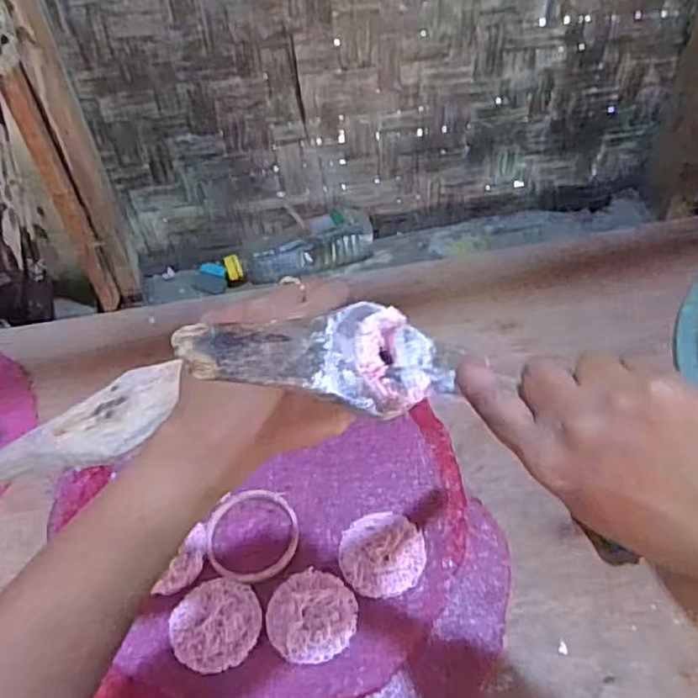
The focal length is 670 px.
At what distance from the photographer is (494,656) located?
0.56m

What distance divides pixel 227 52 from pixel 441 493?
59.9 centimetres

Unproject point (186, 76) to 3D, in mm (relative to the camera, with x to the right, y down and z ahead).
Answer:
(-208, -347, 857)

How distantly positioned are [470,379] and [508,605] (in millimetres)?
338

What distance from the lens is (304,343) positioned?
324 millimetres

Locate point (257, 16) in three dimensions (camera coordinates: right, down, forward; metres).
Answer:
(-0.111, -0.405, 0.817)

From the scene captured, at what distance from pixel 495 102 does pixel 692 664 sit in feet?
2.41

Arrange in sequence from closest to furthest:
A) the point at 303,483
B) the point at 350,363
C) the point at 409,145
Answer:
the point at 350,363 < the point at 303,483 < the point at 409,145

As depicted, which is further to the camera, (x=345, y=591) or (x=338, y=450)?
(x=338, y=450)

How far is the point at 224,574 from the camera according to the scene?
1.989 ft

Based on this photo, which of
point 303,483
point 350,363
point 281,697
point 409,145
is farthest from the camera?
point 409,145

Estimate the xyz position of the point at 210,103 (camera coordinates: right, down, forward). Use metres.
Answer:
(-0.183, -0.325, 0.888)

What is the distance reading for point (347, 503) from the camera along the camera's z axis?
649mm

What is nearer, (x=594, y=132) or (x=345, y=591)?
(x=345, y=591)

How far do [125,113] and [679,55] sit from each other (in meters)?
0.76

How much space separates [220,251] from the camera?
3.414ft

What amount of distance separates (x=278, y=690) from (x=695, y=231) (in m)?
0.77

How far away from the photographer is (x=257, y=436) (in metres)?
0.36

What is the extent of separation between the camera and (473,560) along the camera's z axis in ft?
2.00

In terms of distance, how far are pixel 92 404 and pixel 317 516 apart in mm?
272

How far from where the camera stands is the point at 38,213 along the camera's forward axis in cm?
89.3

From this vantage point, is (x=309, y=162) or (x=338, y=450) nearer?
(x=338, y=450)

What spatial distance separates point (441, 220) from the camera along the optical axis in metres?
1.09
